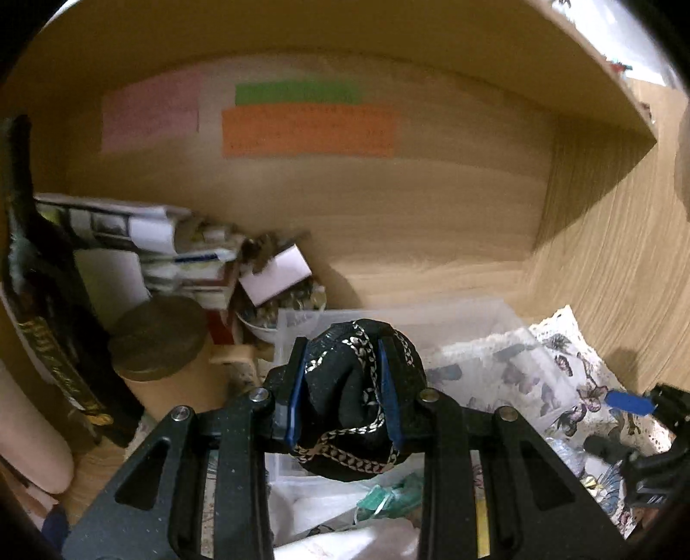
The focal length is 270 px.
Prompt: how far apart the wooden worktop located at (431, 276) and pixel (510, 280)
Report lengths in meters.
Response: Roughly 0.195 m.

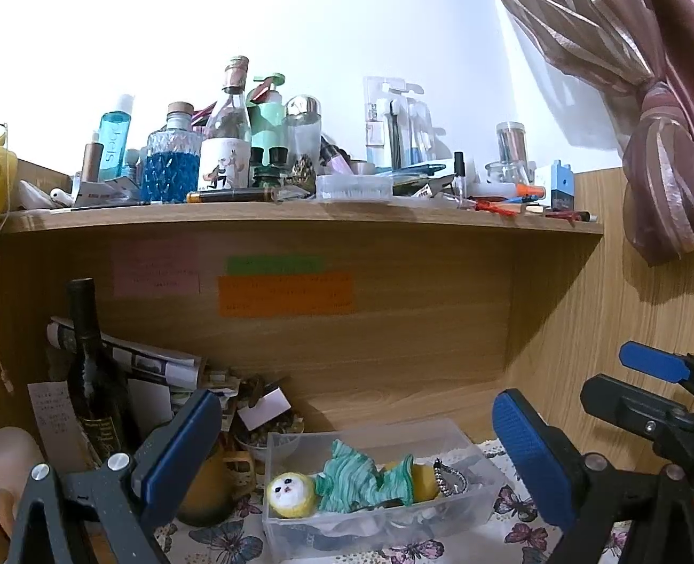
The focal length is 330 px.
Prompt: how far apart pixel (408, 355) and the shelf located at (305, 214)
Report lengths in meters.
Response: Roughly 0.363 m.

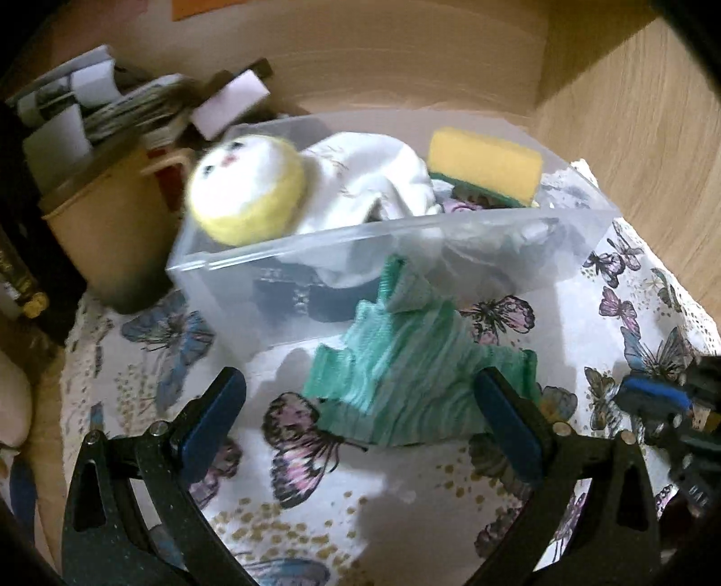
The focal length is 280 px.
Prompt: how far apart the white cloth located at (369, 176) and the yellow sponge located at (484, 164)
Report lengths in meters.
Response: Roughly 0.061 m.

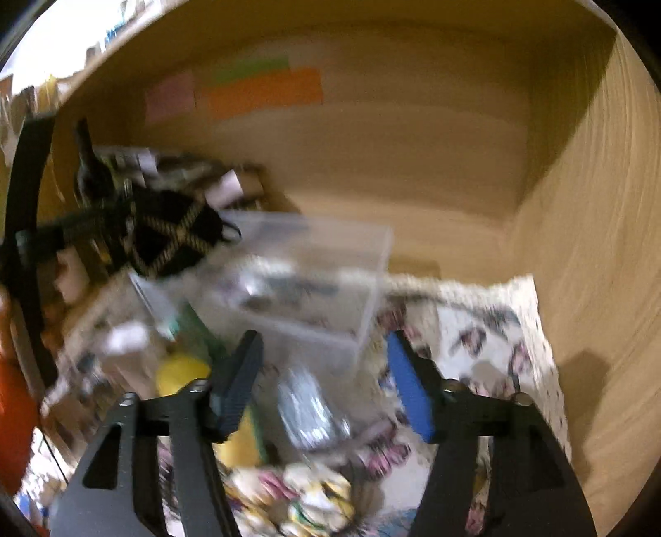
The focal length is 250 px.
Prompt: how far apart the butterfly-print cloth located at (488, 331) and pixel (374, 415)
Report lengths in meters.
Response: Roughly 0.151 m.

